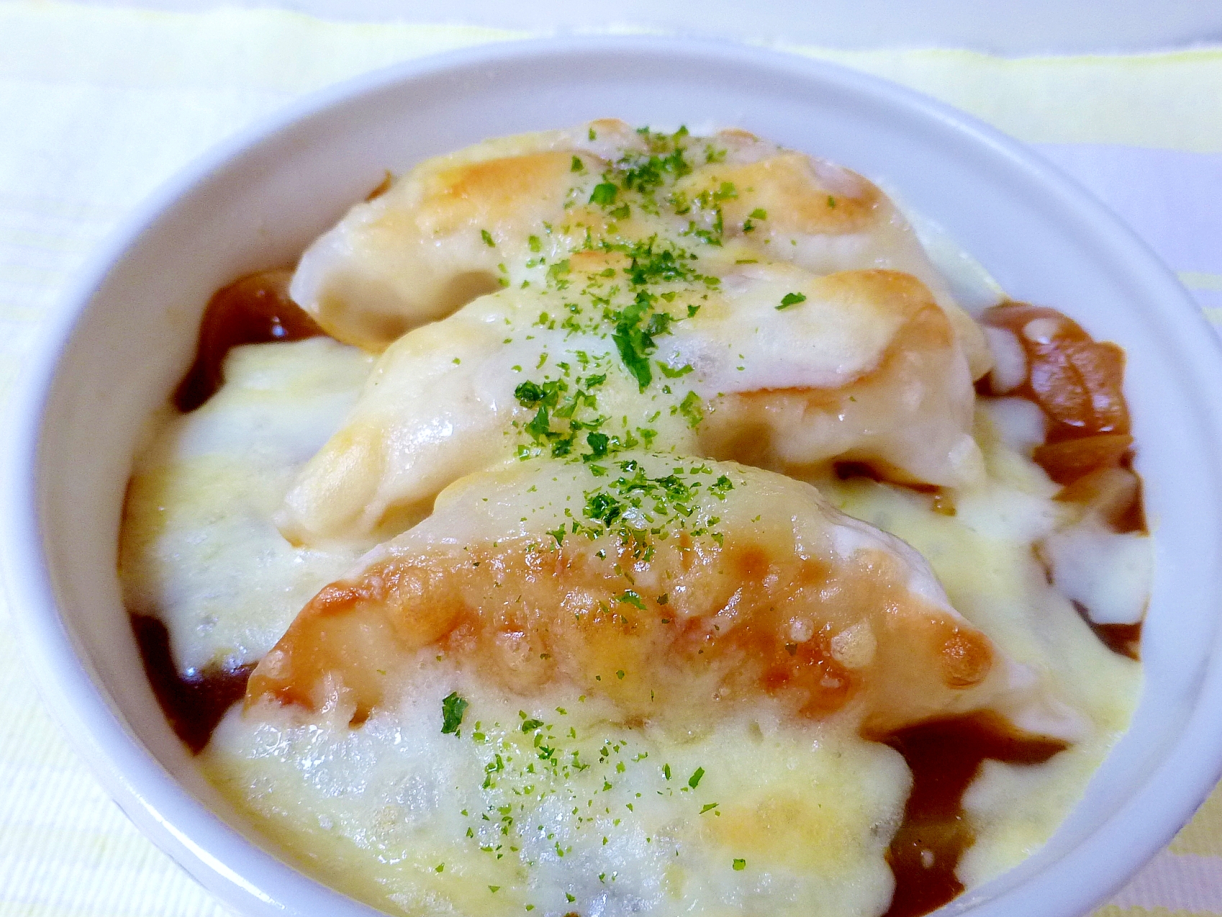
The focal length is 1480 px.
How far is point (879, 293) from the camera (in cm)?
20.4
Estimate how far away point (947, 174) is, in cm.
25.0
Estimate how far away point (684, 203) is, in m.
0.228
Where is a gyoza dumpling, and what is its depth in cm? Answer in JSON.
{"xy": [643, 609], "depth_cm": 17.7}
